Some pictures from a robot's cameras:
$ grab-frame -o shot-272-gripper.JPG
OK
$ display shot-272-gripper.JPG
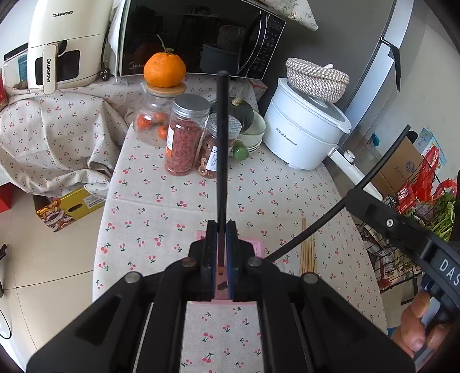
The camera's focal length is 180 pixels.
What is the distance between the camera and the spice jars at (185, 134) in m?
0.266 metres
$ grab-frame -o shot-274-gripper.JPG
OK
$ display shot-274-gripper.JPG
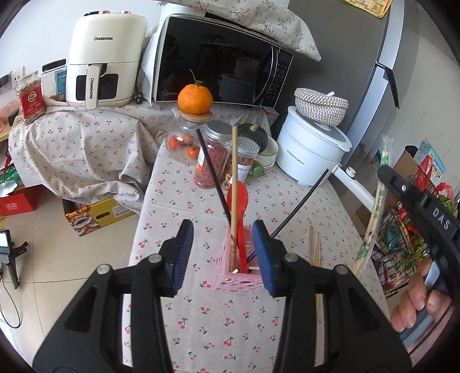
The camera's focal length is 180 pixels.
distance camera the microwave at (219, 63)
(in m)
0.417 metres
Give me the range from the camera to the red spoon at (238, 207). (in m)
0.210 metres
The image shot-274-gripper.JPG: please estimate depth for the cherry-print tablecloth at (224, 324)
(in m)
0.202 metres
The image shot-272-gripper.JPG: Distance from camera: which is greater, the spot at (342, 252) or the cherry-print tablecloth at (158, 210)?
the spot at (342, 252)
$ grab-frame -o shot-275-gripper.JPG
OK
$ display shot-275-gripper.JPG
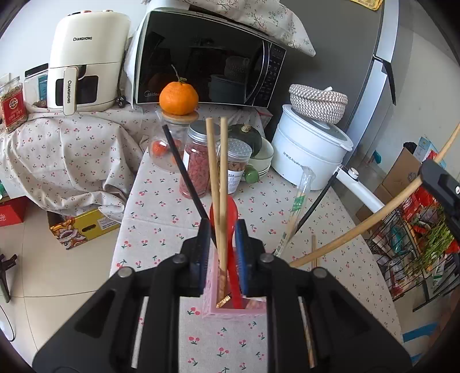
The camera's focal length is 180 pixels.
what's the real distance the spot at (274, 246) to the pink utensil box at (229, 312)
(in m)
0.206 metres
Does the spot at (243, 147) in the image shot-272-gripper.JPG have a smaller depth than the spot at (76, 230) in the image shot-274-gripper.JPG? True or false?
true
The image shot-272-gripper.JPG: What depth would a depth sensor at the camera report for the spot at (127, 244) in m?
0.227 metres
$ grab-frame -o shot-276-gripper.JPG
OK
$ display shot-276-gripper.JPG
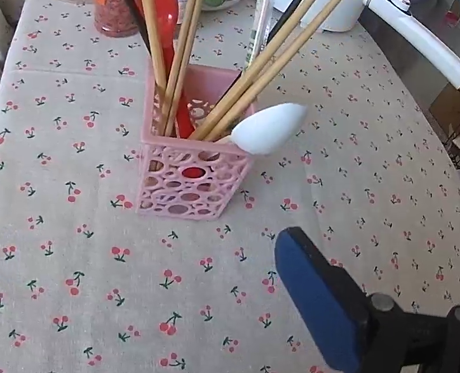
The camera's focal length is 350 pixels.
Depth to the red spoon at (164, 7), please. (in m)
0.193 metres
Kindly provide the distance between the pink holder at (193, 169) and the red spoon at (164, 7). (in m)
0.106 metres
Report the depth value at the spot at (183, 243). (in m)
0.268 metres
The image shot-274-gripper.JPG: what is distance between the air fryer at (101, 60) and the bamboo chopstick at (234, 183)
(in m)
0.459 metres
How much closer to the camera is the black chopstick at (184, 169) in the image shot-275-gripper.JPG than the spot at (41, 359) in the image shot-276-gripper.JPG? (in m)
0.054 metres
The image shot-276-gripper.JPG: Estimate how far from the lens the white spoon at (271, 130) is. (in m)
0.170 metres
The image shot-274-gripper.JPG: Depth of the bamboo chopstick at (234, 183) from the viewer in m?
0.179 metres
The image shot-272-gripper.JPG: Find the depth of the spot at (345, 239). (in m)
0.372 metres
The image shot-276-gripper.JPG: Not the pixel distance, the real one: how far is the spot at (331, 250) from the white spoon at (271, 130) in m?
0.180 metres
